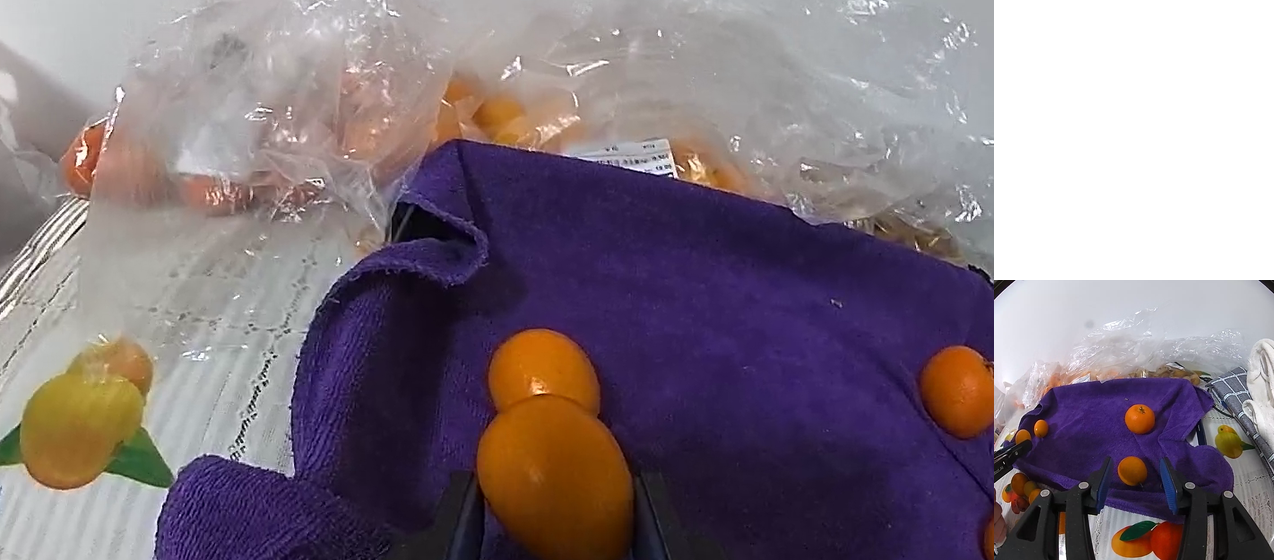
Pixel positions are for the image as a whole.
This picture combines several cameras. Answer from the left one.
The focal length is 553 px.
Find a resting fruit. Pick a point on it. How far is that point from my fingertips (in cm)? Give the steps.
Where the fingertips would meet: pixel (555, 486), depth ≈ 13.1 cm
Resting fruit: pixel (545, 369), depth ≈ 15.5 cm
Forward = object depth − fingertip depth = 15.5 − 13.1 = 2.4 cm
Right of the fingertips ≈ -0.3 cm
Down from the fingertips ≈ -2.7 cm
Total distance = √(forward² + right² + down²) = √(2.4² + (-0.3)² + (-2.7)²) = 3.6 cm
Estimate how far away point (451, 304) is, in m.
0.19
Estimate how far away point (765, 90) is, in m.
0.28
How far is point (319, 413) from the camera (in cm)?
12.3
